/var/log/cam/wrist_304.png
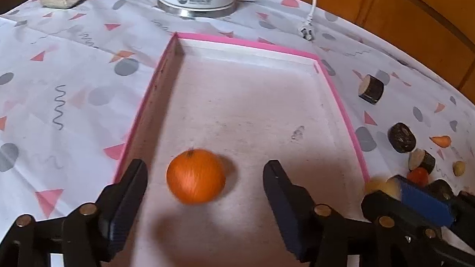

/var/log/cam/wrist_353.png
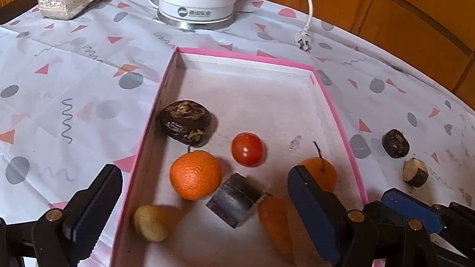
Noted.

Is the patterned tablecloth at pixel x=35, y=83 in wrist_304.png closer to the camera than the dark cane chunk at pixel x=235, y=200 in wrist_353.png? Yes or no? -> no
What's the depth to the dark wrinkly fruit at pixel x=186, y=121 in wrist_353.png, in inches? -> 8.0 inches
